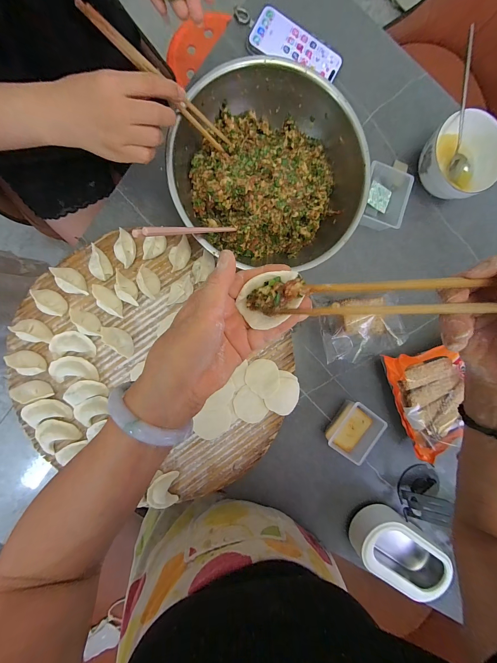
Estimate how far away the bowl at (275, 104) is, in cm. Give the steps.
Edges: (275, 57), (275, 260)
Actual span ≈ 30.1 cm
Span in pixels = 260 − 57 = 203 px
Focal length ≈ 260 px
Distance = focal length × actual span ÷ span in pixels = 260 × 30.1 ÷ 203 = 38.6 cm
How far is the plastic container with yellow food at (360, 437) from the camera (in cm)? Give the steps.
Edges: (370, 410), (339, 453)
Actual span ≈ 9.5 cm
Span in pixels = √((370 − 339)² + (453 − 410)²) = 53 px
Distance = focal length × actual span ÷ span in pixels = 260 × 9.5 ÷ 53 = 46.6 cm
